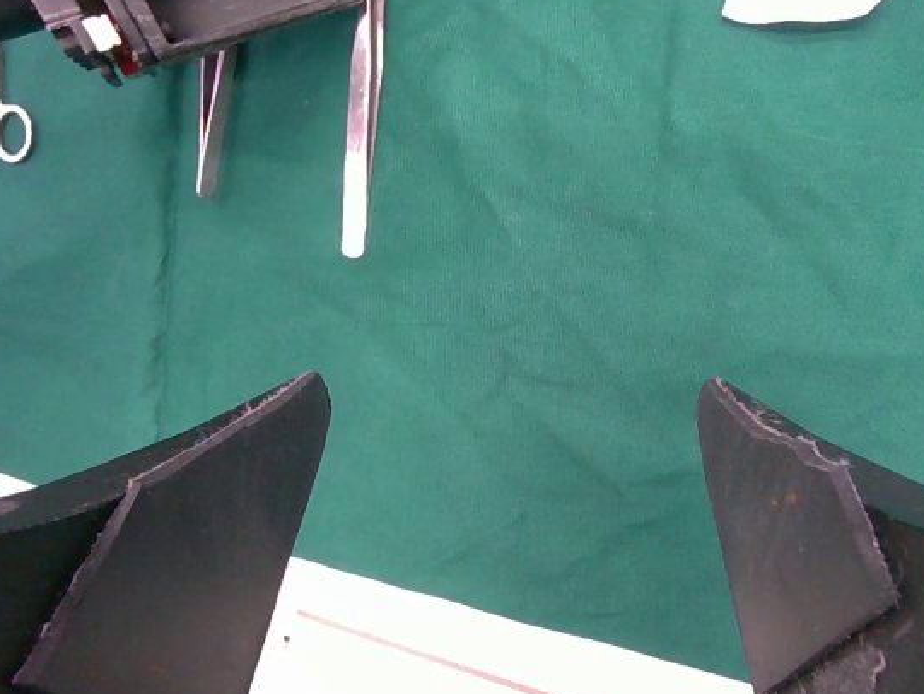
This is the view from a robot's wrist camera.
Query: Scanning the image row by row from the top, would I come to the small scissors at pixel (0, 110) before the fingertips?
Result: yes
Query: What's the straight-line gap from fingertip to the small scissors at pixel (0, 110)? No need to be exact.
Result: 35 cm
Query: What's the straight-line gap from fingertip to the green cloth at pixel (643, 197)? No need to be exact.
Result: 12 cm
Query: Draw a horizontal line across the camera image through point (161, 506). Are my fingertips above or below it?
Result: above
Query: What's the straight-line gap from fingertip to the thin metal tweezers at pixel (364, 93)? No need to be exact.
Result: 18 cm
